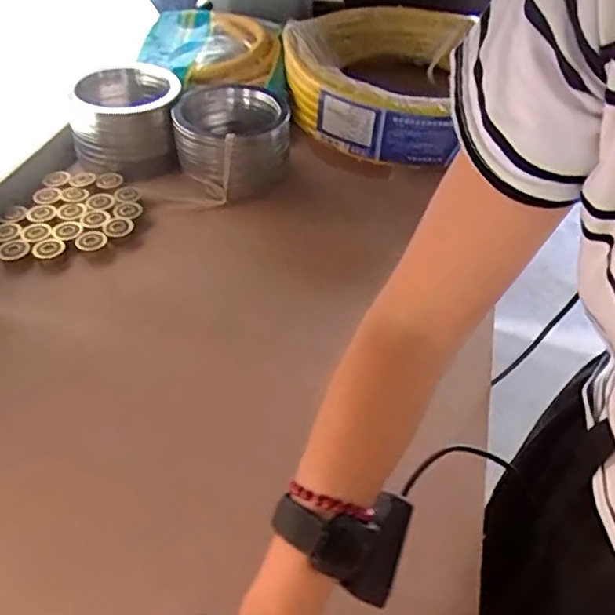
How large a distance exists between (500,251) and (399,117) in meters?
0.53

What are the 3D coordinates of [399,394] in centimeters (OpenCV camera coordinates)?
(5.6, 5.2, 36.1)

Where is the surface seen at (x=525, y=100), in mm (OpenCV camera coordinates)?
(93, -89, 255)

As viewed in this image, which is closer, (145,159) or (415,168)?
(145,159)

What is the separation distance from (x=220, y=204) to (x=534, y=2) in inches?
21.92

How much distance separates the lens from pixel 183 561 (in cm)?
66.7

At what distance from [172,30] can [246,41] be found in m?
0.13

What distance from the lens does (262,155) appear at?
74.8cm

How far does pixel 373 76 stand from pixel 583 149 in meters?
0.83

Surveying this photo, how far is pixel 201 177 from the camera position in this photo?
2.492 ft

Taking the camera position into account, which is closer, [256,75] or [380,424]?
[380,424]

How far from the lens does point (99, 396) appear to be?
654 millimetres

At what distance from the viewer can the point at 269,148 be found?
751mm

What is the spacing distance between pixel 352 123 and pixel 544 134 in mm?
597

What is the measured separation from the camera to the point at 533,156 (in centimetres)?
26.2

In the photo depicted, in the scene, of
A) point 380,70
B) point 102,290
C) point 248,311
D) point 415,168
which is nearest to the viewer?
point 102,290

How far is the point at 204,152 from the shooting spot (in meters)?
0.73

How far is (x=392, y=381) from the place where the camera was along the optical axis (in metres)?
0.36

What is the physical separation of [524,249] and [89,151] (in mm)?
645

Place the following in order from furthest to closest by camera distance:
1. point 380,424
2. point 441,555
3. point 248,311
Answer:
point 248,311 > point 441,555 > point 380,424

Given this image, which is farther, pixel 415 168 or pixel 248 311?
pixel 415 168

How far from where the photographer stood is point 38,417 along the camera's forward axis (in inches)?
24.53

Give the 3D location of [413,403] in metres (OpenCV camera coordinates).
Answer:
(0.065, 0.059, 0.365)
